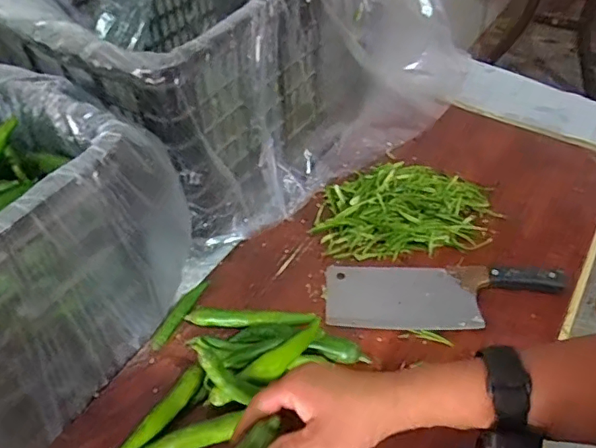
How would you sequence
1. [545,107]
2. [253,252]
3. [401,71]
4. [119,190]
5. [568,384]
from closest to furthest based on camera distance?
1. [568,384]
2. [119,190]
3. [253,252]
4. [401,71]
5. [545,107]

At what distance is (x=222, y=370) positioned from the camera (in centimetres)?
52.5

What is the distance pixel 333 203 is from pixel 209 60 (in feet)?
0.962

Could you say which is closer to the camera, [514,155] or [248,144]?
[248,144]

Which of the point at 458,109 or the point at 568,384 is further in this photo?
the point at 458,109

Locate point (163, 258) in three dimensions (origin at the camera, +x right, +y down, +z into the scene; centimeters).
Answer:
(-14.6, 3.8, 57.9)

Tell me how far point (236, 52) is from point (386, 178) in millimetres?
274

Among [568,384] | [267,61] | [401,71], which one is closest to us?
[568,384]

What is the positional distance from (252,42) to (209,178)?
158mm

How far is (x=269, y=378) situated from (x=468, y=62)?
2.311 ft

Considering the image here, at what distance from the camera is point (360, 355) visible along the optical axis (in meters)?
0.581

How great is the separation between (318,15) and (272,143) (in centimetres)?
17.0

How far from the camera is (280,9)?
610 mm

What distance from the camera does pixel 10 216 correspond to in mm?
385

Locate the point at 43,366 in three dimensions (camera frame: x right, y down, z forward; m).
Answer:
(-0.244, 0.136, 0.508)

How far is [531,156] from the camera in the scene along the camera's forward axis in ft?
2.902

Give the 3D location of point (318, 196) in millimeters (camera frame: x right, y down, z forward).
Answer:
(29, -40, 773)

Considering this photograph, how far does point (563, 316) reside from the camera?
0.632m

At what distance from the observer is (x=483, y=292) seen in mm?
652

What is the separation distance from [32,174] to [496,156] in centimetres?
71.0

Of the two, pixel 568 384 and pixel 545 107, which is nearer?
pixel 568 384

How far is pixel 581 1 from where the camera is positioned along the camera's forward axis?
2356 millimetres

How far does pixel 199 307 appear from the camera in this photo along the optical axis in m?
0.626
